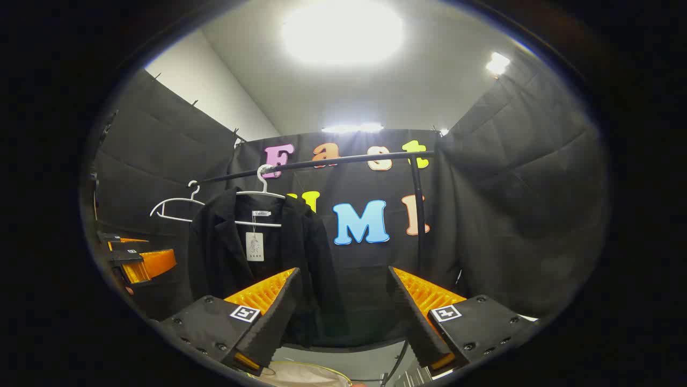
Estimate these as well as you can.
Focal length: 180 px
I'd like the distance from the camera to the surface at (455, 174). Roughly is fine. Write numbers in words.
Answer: Ninety-four centimetres
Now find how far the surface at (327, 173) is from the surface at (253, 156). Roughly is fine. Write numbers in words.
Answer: Seventy centimetres
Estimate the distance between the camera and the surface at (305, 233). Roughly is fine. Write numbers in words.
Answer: Forty-eight centimetres
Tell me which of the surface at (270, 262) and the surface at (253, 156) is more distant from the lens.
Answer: The surface at (253, 156)
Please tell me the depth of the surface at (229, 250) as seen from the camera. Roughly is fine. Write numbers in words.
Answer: Thirty-two centimetres
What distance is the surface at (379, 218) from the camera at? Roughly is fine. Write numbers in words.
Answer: One hundred four centimetres
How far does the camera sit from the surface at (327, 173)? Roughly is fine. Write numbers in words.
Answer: One hundred nineteen centimetres
